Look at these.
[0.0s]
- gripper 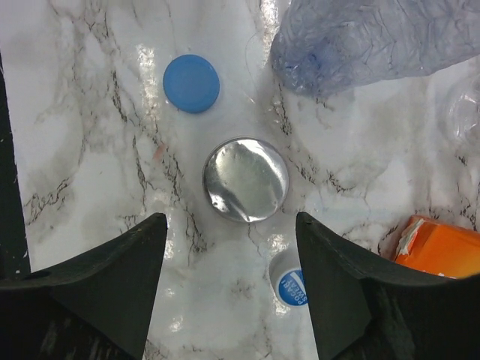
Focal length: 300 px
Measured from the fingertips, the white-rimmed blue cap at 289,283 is 7 cm away.
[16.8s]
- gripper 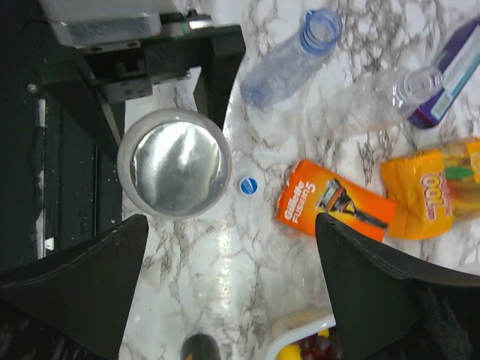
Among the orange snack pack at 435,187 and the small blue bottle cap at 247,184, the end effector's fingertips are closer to the small blue bottle cap.
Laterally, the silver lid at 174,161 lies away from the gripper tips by 3 cm to the left.
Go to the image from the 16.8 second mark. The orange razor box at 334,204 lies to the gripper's right.
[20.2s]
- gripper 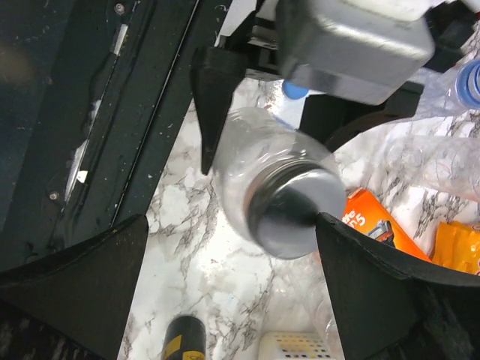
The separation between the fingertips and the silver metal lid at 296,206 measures 3 cm.
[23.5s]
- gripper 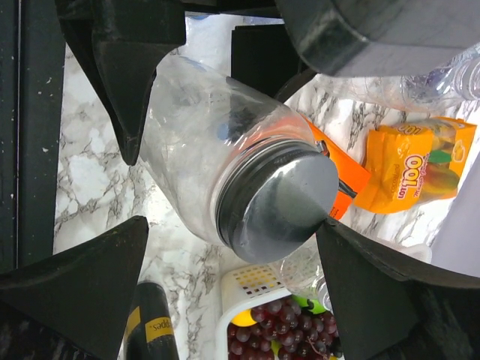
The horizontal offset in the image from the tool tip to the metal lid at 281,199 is 2 cm to the right.
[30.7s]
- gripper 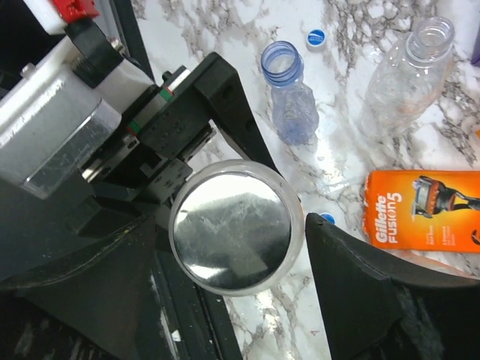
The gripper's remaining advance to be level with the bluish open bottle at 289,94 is 14 cm.
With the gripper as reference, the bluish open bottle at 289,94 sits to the right.
